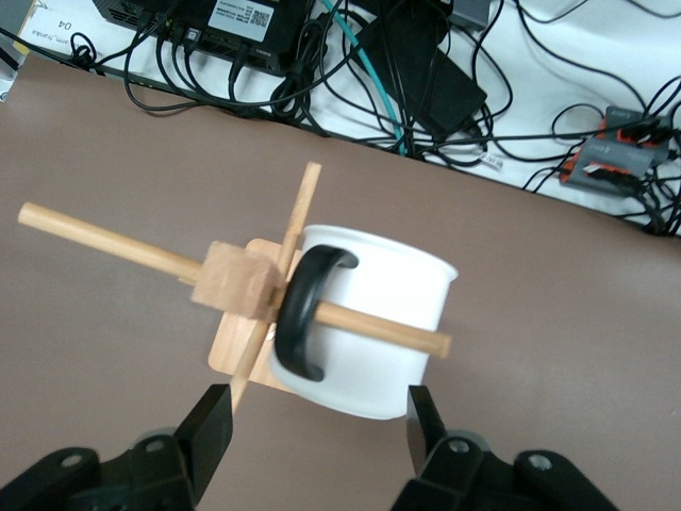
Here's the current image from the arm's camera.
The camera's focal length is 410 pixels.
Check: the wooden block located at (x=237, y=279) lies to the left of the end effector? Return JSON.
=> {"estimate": true}
